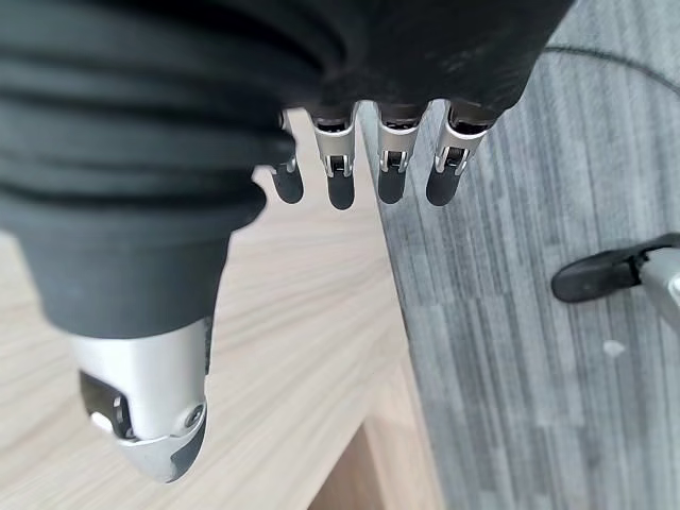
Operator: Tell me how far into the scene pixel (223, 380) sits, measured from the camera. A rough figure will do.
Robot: 0.23 m
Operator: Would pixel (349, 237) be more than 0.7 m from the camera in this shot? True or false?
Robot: false
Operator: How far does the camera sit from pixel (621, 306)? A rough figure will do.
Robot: 0.52 m
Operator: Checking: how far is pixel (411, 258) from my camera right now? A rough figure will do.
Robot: 0.64 m
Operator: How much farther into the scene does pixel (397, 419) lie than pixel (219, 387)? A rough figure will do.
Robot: 0.42 m
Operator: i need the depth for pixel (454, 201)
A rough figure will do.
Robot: 0.59 m
